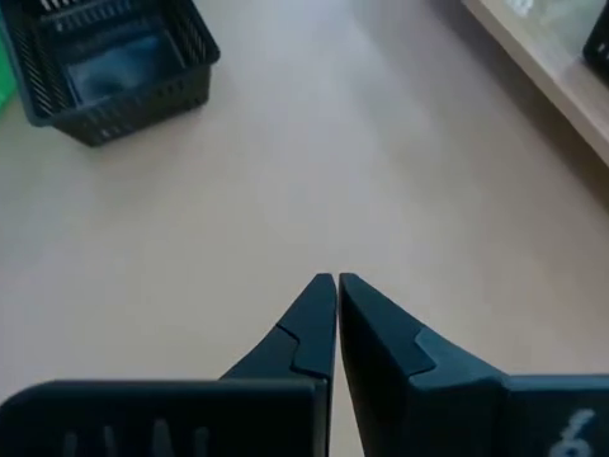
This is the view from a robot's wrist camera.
how far point x=138, y=297 from point x=242, y=239
Report lengths in mm. Reply in plain English. -> Looks like 72mm.
Calculate the distance from point x=607, y=108 to point x=354, y=76. Report lengths in mm. Reply in plain English. -> They're about 167mm apart.
What's the camera depth reading for point x=449, y=69 (mm)? Reply in plain English. -> Somewhere near 318mm.
What's the z-distance of point x=242, y=239 from the camera (mm)? Reply in plain English. -> The depth is 264mm.
